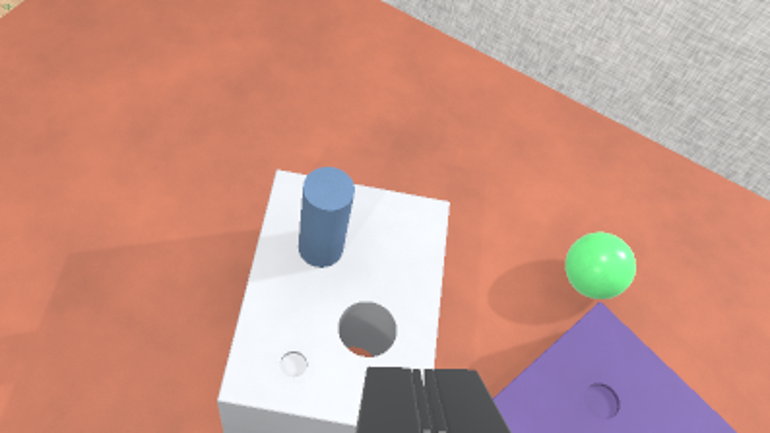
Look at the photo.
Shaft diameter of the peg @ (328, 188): 0.025 m
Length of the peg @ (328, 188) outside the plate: 0.059 m
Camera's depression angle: 58 deg
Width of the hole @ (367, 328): 0.031 m
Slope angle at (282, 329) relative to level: 0 deg
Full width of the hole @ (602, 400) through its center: 0.020 m
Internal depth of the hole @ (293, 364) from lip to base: 0.003 m
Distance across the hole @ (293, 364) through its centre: 0.013 m
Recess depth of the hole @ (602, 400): 0.003 m
